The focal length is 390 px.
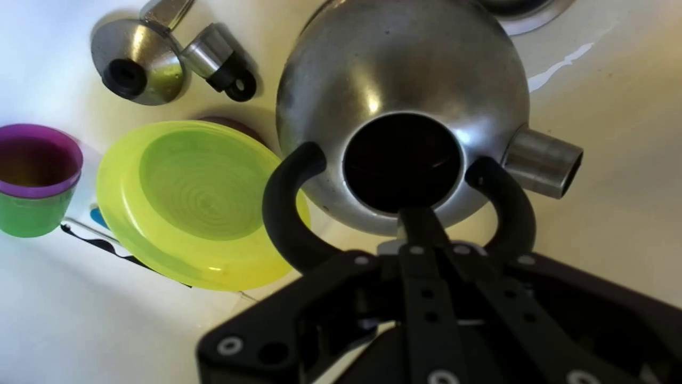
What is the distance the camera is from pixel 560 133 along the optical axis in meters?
0.359

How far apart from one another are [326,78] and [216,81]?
0.141m

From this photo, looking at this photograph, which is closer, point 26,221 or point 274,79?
point 274,79

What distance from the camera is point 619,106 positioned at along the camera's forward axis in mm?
341

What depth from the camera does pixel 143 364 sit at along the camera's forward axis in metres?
0.479

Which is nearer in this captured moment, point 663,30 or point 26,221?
point 663,30

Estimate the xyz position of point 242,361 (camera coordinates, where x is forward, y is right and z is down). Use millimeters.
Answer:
(81, -21, 35)

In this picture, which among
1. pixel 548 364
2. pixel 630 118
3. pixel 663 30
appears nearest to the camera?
pixel 548 364

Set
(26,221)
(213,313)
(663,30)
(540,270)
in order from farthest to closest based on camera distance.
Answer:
(213,313)
(26,221)
(663,30)
(540,270)

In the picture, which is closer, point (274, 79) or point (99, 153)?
point (274, 79)

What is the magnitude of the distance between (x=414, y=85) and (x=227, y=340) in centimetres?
15.9

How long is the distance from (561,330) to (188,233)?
35.7 cm

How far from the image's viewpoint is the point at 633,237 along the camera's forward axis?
1.350 ft

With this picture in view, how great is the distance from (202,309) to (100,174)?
266 millimetres

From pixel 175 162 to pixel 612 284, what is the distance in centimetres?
31.9

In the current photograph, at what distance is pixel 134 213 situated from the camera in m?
0.361

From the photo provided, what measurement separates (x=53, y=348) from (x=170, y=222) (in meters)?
0.207

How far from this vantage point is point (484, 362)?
0.273 feet

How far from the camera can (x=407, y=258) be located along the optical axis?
0.122 metres

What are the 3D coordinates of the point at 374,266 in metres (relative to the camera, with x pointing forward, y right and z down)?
(0.119, 0.009, 0.022)

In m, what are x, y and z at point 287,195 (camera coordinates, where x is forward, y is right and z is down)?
(0.197, -0.029, 0.001)

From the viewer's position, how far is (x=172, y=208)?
36.4 centimetres

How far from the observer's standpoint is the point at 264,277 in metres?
0.383
